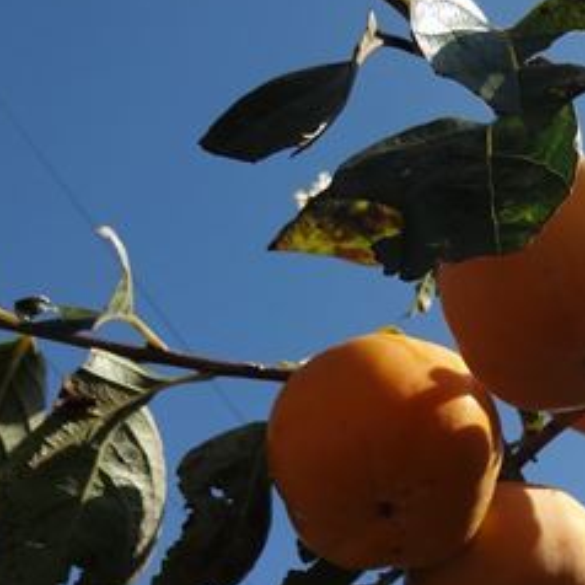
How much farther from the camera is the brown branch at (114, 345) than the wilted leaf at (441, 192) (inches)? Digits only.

3.7

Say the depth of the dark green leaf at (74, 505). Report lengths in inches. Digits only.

24.8

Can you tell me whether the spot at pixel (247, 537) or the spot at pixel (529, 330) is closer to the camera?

spot at pixel (529, 330)

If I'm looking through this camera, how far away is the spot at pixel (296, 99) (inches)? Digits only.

21.8

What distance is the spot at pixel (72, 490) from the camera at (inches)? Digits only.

24.8

